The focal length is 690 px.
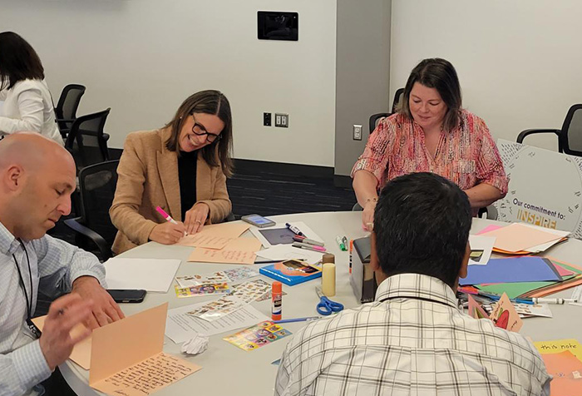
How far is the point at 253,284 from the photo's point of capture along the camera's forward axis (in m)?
2.30

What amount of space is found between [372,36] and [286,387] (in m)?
5.03

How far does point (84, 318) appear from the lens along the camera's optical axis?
5.58 ft

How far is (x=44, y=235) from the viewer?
2.00 metres

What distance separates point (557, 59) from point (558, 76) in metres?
0.14

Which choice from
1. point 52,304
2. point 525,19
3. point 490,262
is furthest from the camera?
point 525,19

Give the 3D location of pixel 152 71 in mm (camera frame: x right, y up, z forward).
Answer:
(-1394, 1278, 6974)

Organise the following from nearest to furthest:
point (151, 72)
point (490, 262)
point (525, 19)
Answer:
1. point (490, 262)
2. point (525, 19)
3. point (151, 72)

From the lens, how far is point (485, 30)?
18.9 ft

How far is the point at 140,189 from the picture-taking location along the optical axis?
9.81 ft

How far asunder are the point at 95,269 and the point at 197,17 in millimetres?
4887

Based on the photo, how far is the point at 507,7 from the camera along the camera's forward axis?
18.5 ft

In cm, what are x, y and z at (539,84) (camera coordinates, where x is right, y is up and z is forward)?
(206, 94, 568)

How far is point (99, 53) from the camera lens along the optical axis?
7128 mm

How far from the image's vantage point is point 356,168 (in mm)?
3260

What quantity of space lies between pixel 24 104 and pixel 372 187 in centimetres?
265

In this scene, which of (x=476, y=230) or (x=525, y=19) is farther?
(x=525, y=19)

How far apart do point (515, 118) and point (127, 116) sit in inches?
152

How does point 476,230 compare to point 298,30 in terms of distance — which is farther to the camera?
point 298,30

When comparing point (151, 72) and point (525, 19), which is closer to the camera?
point (525, 19)

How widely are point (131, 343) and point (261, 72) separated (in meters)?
5.06

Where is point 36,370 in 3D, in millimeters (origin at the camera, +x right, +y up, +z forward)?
(-607, -411, 1673)

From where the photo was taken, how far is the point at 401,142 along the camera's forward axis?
3.23 meters
